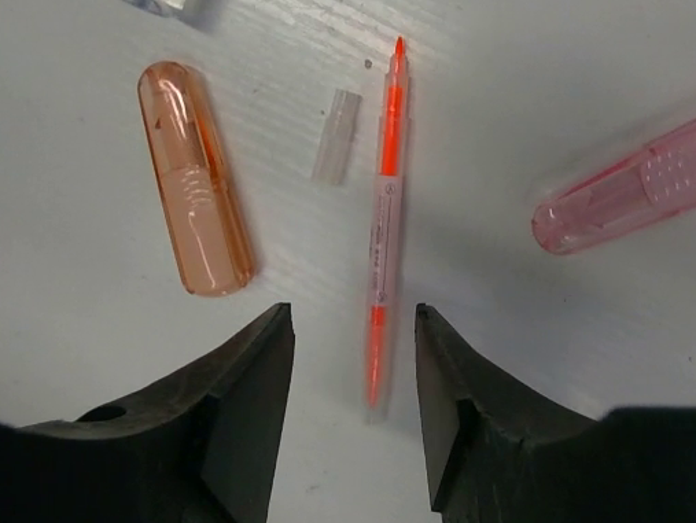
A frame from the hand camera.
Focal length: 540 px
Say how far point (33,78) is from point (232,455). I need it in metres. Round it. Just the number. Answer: 0.18
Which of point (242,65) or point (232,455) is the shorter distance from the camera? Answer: point (232,455)
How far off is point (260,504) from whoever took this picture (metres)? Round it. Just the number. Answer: 0.11
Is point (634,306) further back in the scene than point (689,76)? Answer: yes
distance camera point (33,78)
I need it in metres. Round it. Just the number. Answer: 0.20
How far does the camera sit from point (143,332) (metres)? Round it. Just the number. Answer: 0.23
